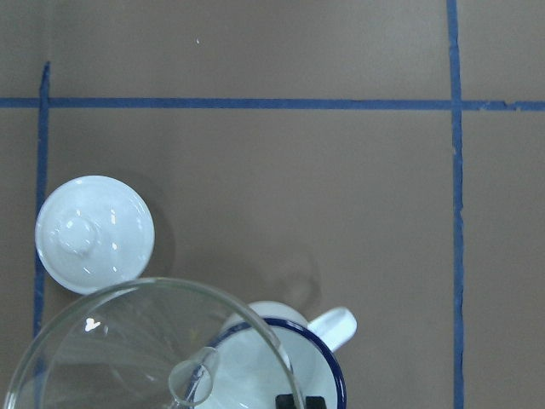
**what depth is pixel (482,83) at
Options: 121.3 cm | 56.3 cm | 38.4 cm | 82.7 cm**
38.4 cm

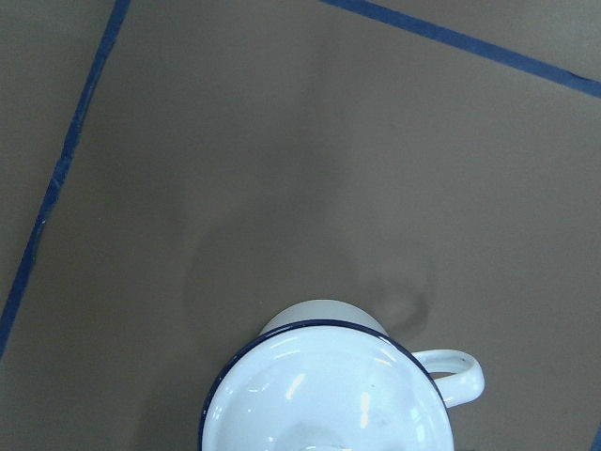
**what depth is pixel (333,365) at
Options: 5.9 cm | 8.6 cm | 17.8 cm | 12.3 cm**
17.8 cm

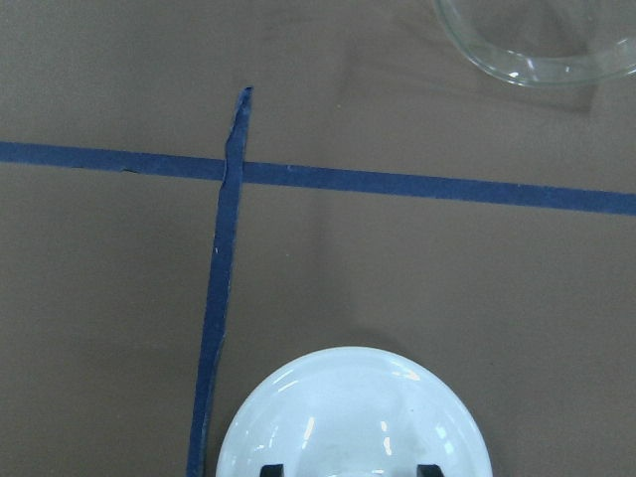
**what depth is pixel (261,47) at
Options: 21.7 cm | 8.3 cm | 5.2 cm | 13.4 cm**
21.7 cm

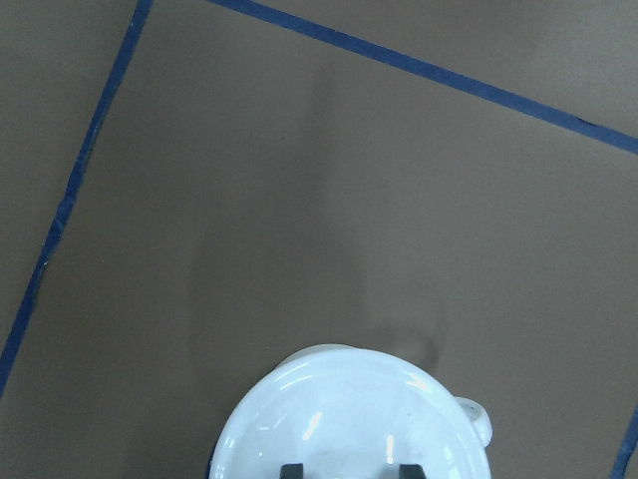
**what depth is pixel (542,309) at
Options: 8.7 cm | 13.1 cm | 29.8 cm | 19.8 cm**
29.8 cm

